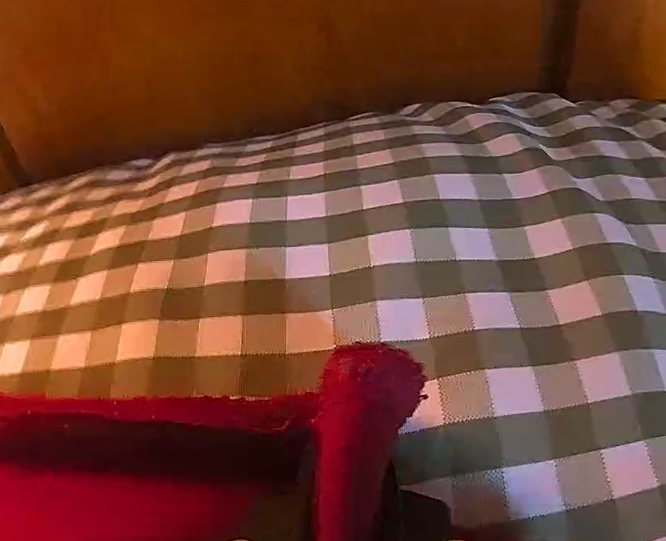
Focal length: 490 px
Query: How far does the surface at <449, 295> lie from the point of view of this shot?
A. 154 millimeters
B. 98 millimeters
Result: A
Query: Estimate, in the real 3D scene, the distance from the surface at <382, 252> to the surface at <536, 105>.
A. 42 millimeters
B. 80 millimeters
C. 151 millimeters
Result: C
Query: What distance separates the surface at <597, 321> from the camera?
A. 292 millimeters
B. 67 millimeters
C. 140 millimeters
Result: C
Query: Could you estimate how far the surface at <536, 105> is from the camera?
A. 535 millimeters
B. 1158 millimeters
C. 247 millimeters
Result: C
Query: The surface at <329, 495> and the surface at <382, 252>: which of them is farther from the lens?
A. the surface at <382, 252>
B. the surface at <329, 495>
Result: A
